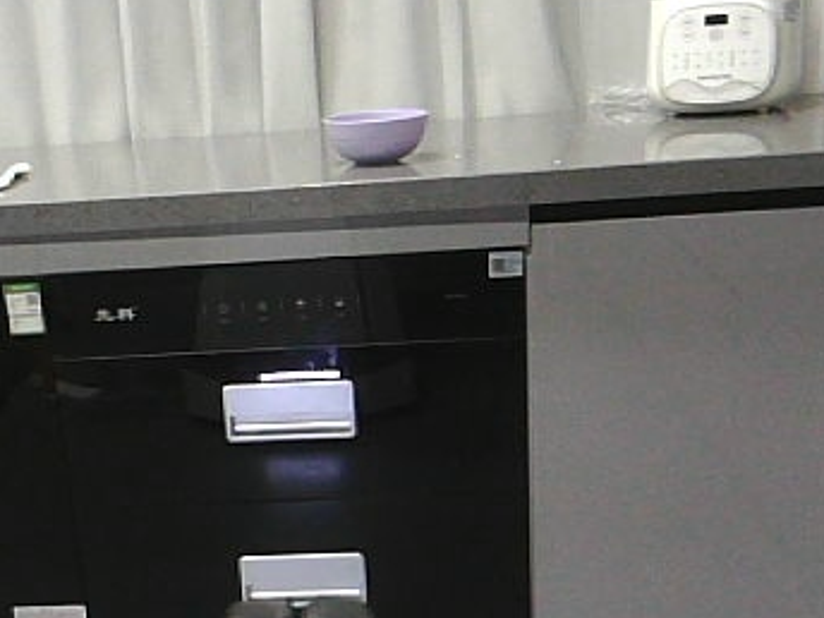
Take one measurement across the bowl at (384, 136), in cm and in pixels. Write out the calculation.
Actual span ≈ 11.0 cm
Opposite edges: (329, 136), (420, 136)
Span in pixels = 420 - 329 = 91 px
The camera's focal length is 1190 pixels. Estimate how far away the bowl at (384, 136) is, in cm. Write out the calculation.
Depth = focal length × actual span / span in pixels = 1190 × 11.0 / 91 = 143.8 cm
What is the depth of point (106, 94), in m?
1.974
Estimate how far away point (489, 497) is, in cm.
147.7
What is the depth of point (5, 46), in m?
1.967
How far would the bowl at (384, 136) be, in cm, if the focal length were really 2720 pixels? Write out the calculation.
Depth = focal length × actual span / span in pixels = 2720 × 11.0 / 91 = 328.8 cm
